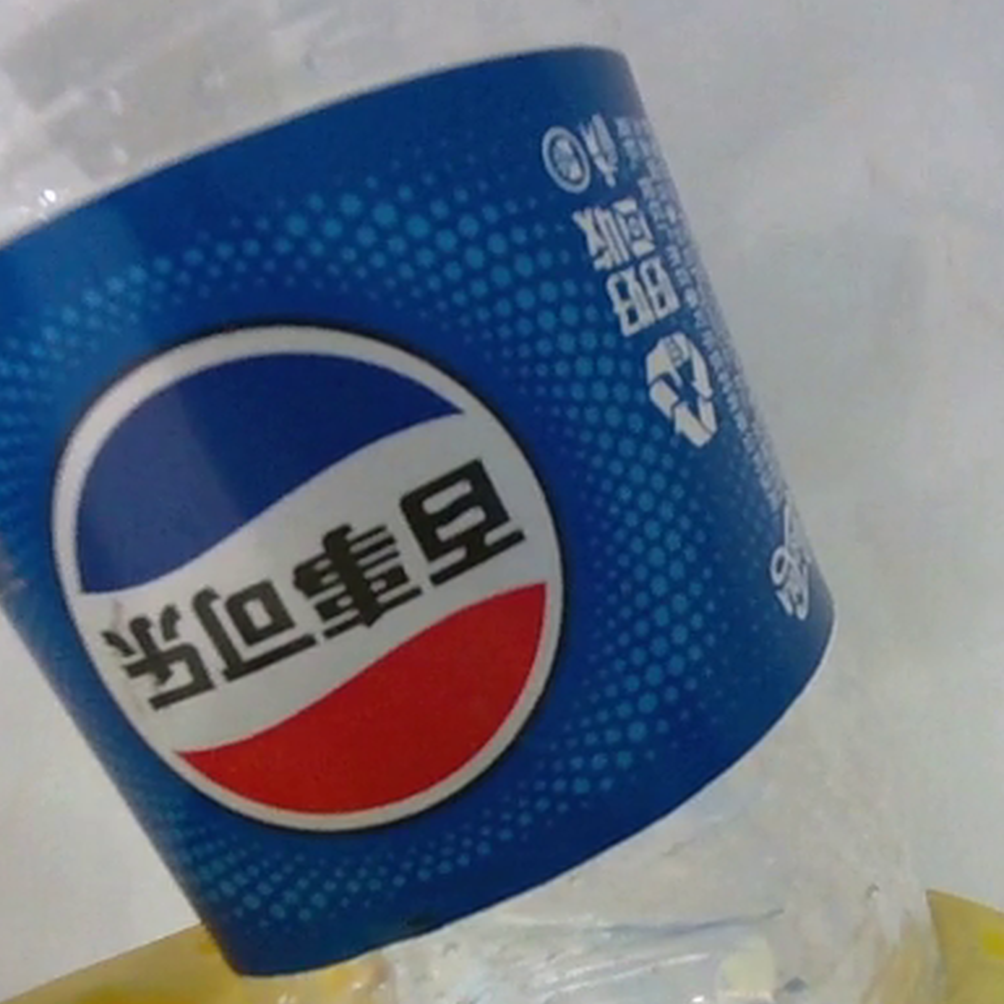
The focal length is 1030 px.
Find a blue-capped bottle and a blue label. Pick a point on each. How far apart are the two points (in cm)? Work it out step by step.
Blue-capped bottle: at (267, 295), depth ≈ 5.5 cm
Blue label: at (348, 455), depth ≈ 5.7 cm
Gap in the image plane ≈ 0.9 cm
Depth gap = 5.7 - 5.5 = 0.2 cm
Straight-line distance = sqrt(gap in the image plane^2 + depth gap^2) = sqrt(0.9^2 + 0.2^2) = 0.9 cm
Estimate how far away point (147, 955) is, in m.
0.08
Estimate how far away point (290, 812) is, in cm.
6.2
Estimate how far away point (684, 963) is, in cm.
6.6
